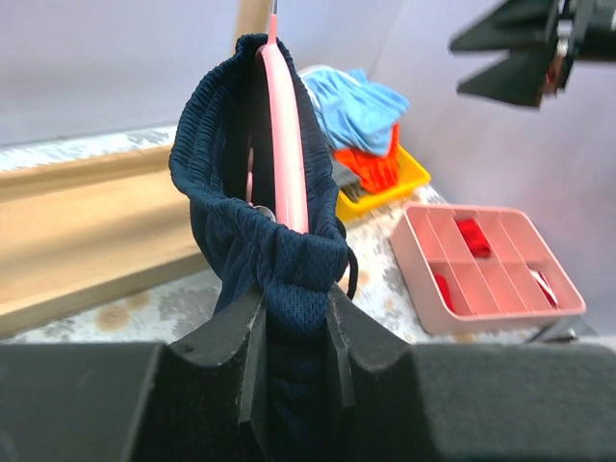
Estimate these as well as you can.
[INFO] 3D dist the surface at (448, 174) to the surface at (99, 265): 30.5 inches
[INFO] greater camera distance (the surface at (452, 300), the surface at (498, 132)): the surface at (498, 132)
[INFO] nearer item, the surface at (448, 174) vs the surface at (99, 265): the surface at (99, 265)
